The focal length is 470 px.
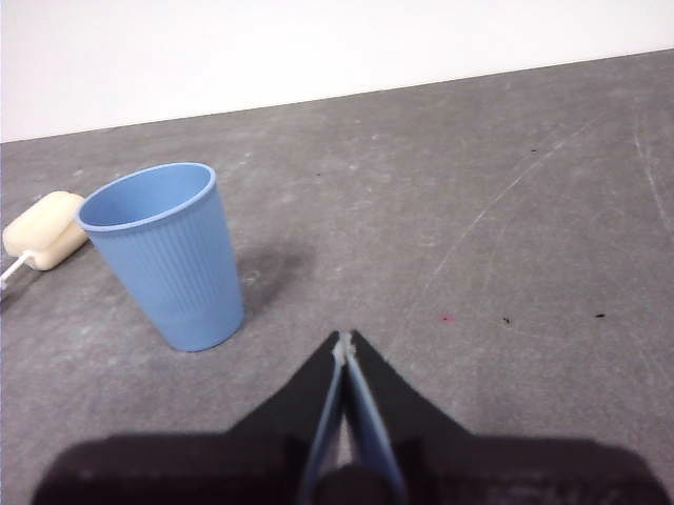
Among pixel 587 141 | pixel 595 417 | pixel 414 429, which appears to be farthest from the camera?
pixel 587 141

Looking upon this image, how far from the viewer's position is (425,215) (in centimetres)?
41.1

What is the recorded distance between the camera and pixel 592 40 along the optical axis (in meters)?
0.657

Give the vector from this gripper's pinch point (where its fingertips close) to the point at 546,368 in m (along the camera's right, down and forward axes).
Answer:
(0.108, 0.038, 0.124)

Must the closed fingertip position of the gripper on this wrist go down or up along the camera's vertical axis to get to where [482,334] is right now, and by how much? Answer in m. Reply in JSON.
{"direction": "down", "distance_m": 0.024}

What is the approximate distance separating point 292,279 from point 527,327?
17.3 cm

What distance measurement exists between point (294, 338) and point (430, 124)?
0.370 metres

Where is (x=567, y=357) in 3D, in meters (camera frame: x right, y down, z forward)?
(0.121, 0.058, 0.261)

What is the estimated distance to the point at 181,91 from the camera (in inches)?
30.38

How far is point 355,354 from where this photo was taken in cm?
11.2

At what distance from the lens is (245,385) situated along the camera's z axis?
11.29 inches

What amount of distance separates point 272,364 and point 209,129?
524mm

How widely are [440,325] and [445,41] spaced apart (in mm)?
524

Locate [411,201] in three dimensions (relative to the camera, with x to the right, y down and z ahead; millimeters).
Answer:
(60, -46, 435)

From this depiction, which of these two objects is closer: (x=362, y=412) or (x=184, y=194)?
(x=362, y=412)

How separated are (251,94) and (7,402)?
0.576m

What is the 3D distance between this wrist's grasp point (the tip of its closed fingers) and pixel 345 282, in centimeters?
22.0

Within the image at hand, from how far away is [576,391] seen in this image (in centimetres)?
24.3

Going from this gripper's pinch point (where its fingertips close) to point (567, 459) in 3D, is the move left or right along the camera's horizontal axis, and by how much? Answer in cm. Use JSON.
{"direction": "right", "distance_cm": 2.6}

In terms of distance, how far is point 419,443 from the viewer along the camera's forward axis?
61 mm

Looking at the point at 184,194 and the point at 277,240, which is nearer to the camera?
the point at 184,194

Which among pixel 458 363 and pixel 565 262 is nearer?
pixel 458 363

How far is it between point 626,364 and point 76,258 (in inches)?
18.09

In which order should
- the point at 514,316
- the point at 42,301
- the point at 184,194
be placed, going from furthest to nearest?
the point at 42,301 > the point at 184,194 > the point at 514,316

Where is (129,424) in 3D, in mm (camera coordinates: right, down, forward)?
(-126, 101, 279)

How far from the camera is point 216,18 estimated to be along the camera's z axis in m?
0.698

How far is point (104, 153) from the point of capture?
2.360ft
